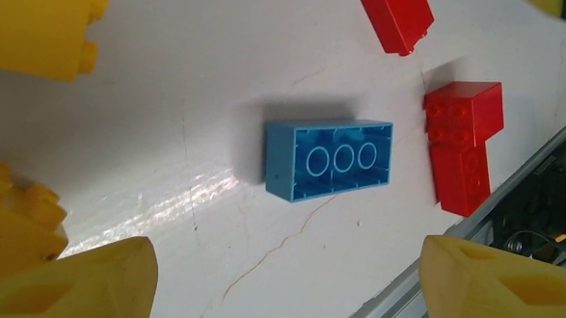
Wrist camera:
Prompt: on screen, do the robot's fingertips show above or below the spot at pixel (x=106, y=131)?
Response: below

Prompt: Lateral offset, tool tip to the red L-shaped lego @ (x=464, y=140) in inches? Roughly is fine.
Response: 4 inches right

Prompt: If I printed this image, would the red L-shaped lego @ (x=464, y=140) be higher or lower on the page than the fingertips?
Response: higher

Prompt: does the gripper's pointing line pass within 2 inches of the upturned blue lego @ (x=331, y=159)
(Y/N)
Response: Y

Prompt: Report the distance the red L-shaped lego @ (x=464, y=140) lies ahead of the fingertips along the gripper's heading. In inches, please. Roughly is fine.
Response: 5 inches

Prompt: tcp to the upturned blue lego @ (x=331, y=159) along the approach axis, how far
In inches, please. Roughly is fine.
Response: 3 inches

